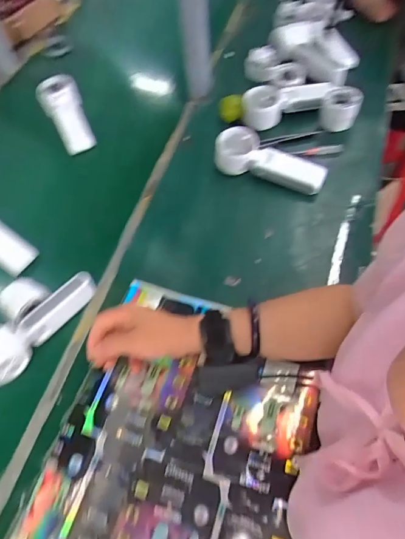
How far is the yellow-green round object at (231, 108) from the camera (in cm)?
65.4
